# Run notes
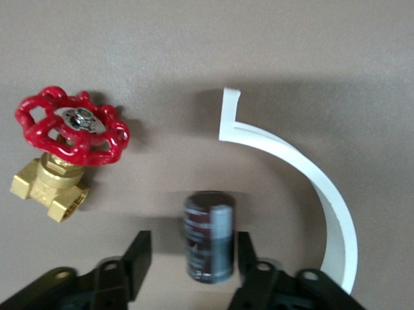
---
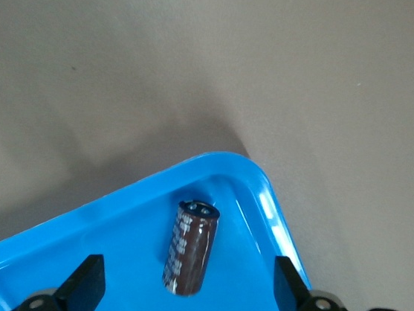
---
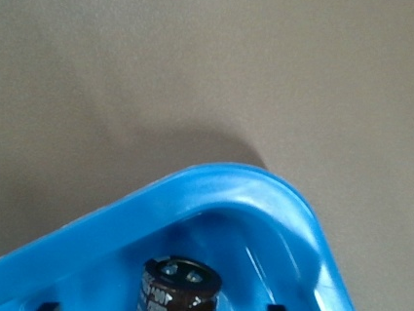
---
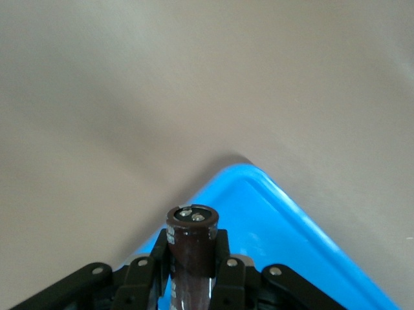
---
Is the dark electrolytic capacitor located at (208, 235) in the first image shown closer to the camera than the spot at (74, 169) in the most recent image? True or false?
True.
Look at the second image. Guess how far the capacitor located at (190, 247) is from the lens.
18.9 cm.
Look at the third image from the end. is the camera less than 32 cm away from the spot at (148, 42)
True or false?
True.
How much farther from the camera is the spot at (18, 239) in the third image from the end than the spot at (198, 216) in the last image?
3.8 cm.
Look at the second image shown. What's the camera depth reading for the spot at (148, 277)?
22.4 cm.
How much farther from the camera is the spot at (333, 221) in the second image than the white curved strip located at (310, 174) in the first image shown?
9.4 cm.
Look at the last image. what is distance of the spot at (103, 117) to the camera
30.6 cm.
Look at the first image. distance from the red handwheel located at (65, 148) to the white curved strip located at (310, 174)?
11.8 cm.
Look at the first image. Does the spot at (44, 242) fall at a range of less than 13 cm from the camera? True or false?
False.
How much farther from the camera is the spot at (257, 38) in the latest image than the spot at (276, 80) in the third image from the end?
9.0 cm.
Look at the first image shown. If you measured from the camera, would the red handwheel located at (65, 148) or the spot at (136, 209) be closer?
The red handwheel located at (65, 148).
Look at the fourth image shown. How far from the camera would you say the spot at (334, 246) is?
29.1 cm.
